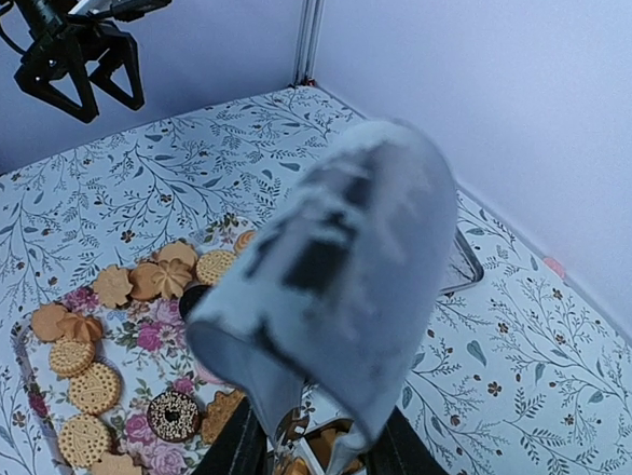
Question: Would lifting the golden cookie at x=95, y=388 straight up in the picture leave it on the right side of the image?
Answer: No

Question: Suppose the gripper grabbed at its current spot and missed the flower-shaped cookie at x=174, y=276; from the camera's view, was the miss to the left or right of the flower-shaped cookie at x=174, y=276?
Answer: Right

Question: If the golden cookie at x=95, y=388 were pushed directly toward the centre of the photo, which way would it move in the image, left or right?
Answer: Right

